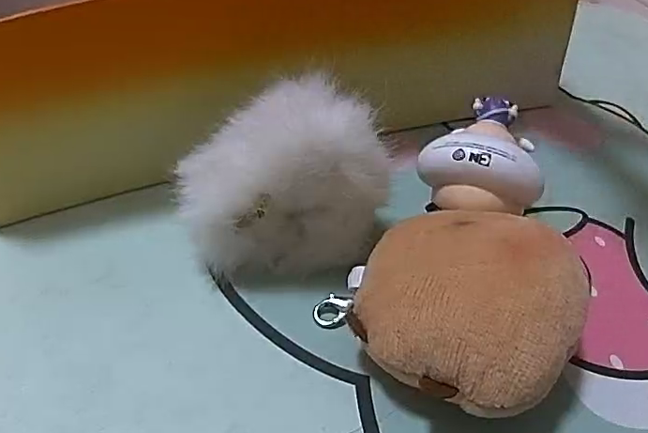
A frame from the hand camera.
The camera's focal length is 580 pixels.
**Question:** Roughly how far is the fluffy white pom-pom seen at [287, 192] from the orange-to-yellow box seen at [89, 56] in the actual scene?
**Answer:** My estimate is 6.6 centimetres.

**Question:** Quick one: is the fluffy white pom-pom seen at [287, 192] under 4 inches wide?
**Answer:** Yes.

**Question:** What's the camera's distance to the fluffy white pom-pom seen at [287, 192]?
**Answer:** Maybe 13.1 centimetres.

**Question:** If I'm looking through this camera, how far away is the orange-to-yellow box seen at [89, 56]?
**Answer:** 14.0 centimetres from the camera.

